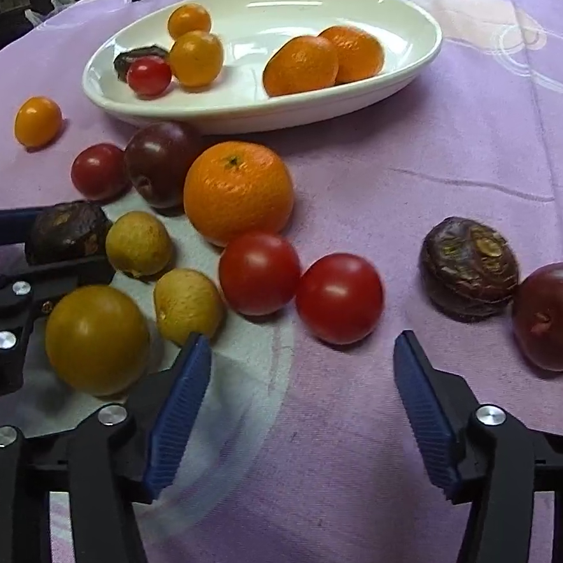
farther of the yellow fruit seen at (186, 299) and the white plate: white plate
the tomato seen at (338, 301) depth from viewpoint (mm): 123
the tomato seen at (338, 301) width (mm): 29
